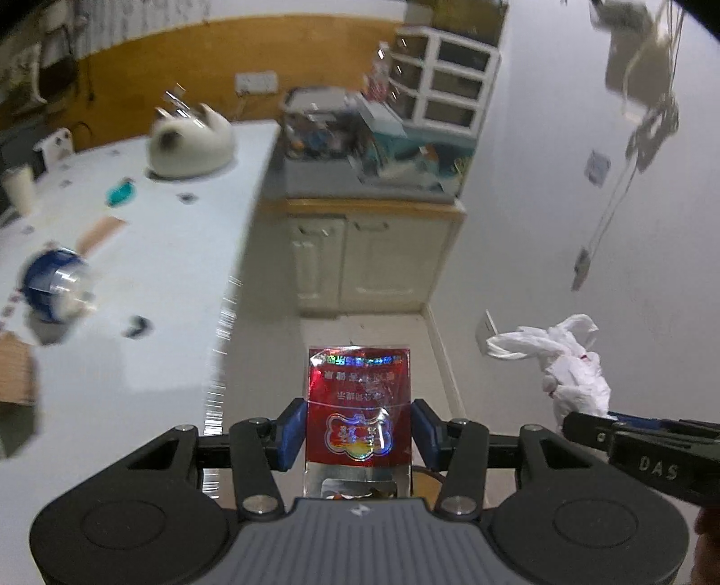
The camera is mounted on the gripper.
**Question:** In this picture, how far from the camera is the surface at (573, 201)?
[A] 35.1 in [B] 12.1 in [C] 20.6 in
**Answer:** C

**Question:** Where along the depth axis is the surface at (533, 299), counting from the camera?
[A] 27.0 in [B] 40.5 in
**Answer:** A

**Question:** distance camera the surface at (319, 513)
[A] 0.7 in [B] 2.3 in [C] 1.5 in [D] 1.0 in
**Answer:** B

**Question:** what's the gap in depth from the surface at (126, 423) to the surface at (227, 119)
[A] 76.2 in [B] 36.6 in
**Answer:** B

